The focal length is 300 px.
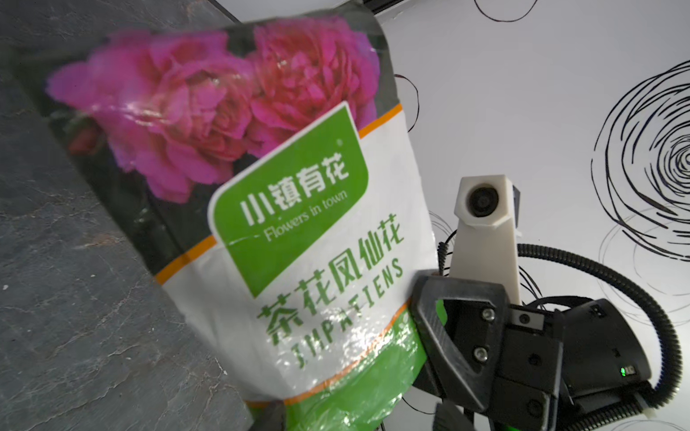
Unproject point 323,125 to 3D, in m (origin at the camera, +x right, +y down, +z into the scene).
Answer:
(-0.007, -0.027, 0.098)

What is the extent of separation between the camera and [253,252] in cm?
8.4

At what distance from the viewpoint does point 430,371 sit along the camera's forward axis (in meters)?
0.151

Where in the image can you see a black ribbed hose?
(628, 285)

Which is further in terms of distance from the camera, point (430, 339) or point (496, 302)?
point (496, 302)

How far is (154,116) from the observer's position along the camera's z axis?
7.0 cm

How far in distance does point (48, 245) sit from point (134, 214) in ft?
0.698

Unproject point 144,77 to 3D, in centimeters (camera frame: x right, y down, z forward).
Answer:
(-4.4, -2.8, 7.0)

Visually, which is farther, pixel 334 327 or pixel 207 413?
pixel 207 413

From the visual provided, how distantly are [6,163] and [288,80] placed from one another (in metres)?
0.236

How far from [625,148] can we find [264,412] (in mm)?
703

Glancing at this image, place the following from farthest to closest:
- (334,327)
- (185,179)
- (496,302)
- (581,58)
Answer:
(581,58) → (496,302) → (334,327) → (185,179)

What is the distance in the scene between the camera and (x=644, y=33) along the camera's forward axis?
0.509 metres

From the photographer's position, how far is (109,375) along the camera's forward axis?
223 millimetres

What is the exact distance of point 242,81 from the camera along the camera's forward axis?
0.081 m

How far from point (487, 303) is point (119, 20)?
416 mm

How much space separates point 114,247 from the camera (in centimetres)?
25.4

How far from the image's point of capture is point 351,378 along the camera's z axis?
105mm
